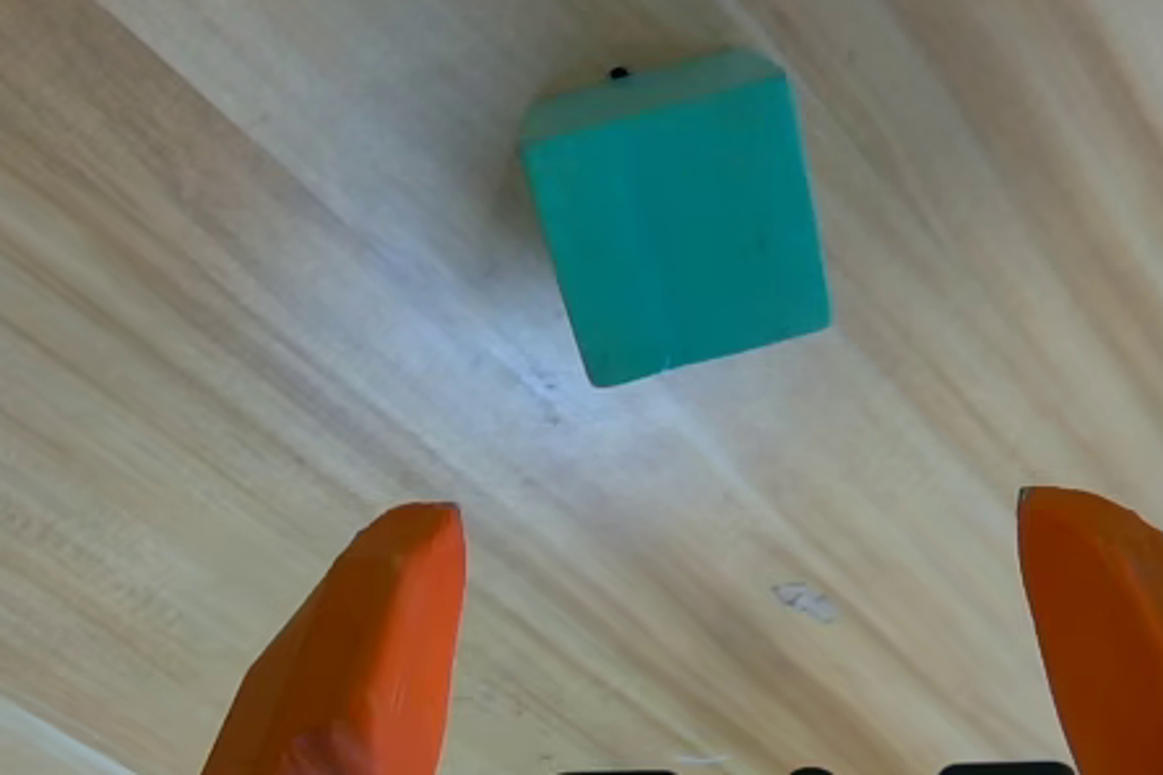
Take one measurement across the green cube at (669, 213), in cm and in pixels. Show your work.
Actual size: about 4.0 cm
Edge pixels: (548, 246), (807, 177)
Size in the image = sqrt((807 - 548)^2 + (246 - 177)^2) = 268 px
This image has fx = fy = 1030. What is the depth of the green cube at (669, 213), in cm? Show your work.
Distance from the camera = focal length * actual size / size in the image = 1030 * 4.0 / 268 = 15.4 cm
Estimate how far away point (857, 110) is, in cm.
18.8
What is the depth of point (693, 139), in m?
0.148
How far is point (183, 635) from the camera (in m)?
0.227
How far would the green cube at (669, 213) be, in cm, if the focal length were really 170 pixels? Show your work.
Distance from the camera = focal length * actual size / size in the image = 170 * 4.0 / 268 = 2.5 cm
